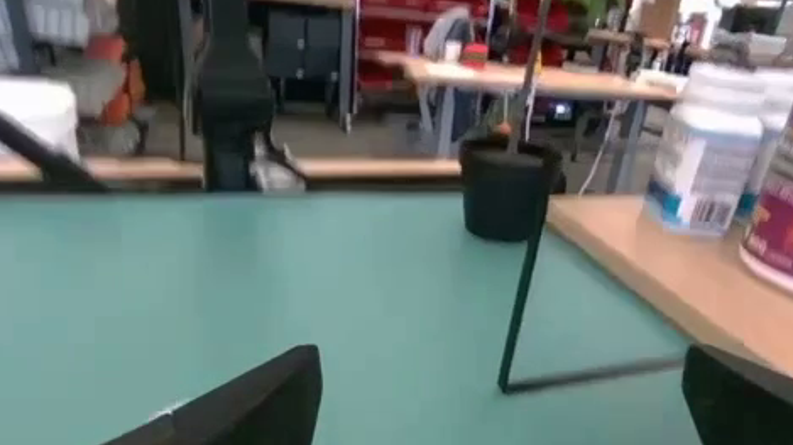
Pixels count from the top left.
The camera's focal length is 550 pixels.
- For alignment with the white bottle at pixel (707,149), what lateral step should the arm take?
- 4.6 in to the right
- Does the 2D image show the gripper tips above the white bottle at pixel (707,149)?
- no
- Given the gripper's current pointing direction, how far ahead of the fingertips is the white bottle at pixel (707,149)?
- ~6.9 in
